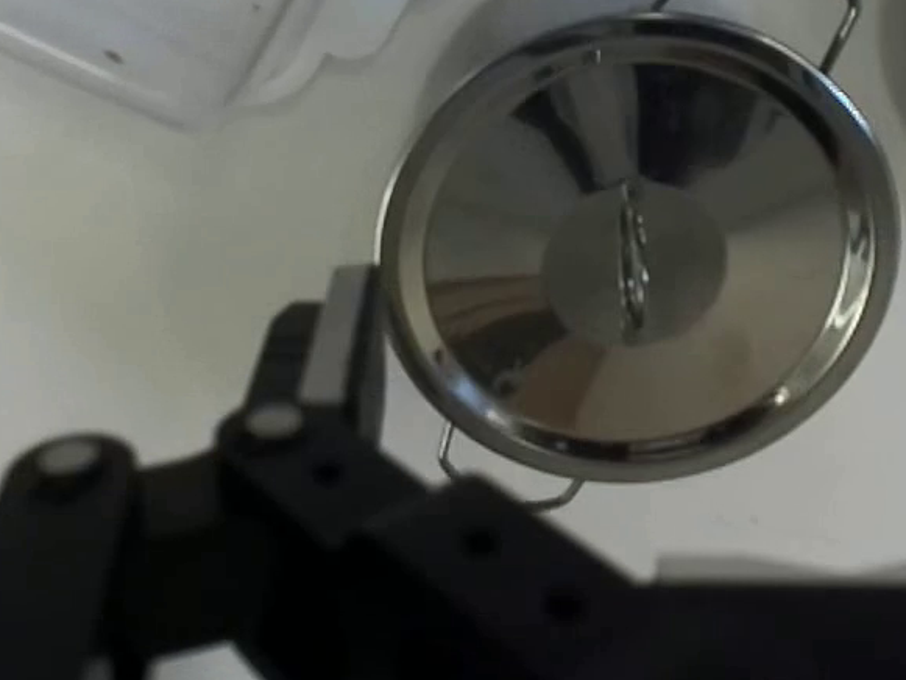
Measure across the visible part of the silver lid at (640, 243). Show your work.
Physical span ≈ 9.0 cm
Edges: (602, 17), (679, 475)
Span in the image = sqrt((679 - 602)^2 + (475 - 17)^2) = 464 px
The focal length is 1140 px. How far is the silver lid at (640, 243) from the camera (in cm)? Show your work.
Depth = focal length * physical span / span in the image = 1140 * 9.0 / 464 = 22.1 cm
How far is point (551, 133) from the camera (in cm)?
21.2
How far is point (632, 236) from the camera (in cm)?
21.3
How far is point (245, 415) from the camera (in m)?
0.117
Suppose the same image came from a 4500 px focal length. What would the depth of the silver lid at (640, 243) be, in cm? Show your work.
Depth = focal length * physical span / span in the image = 4500 * 9.0 / 464 = 87.3 cm
